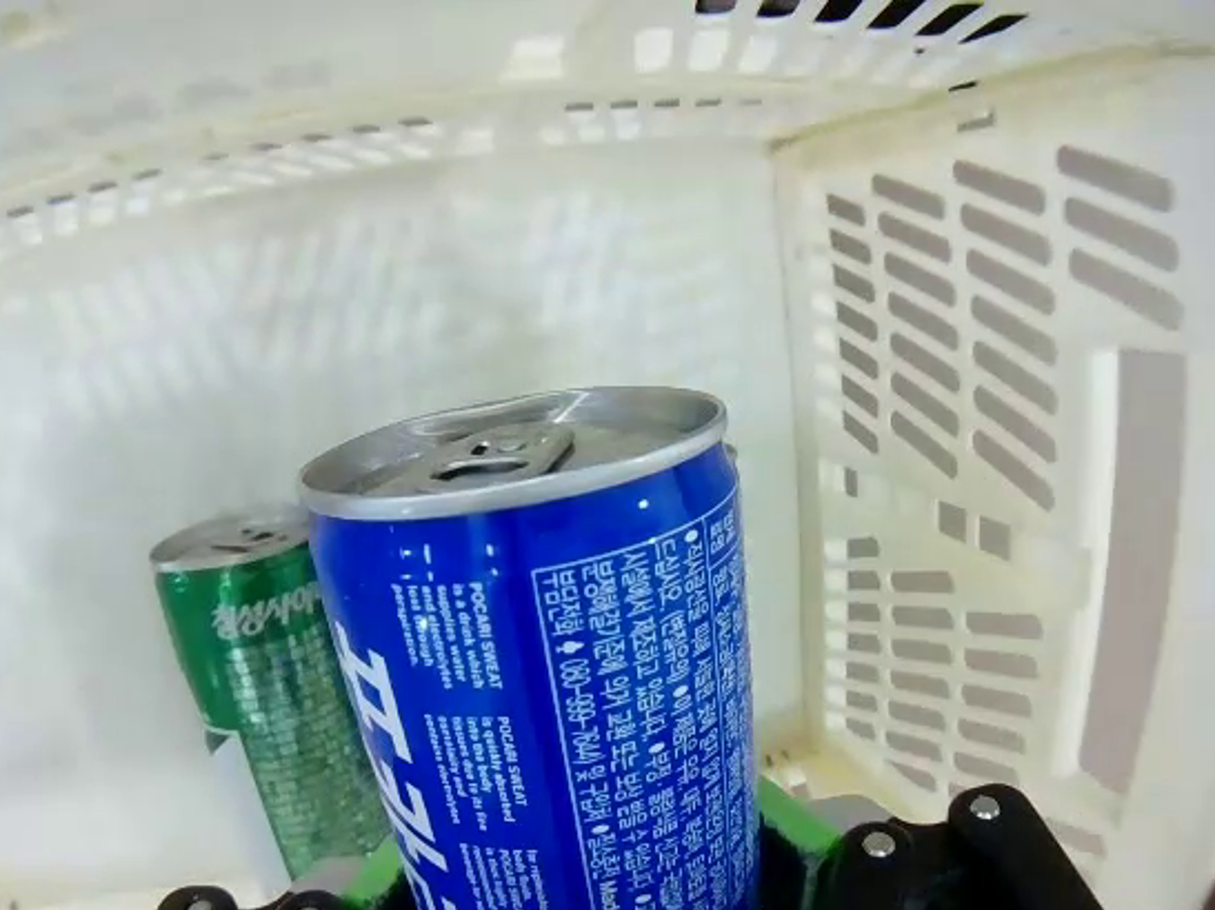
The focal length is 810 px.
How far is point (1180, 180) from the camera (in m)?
0.10
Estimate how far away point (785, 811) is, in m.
0.12
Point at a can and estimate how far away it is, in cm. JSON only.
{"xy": [531, 555], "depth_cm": 8.1}
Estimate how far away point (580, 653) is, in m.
0.08
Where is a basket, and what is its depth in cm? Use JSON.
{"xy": [156, 249], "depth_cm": 21.6}
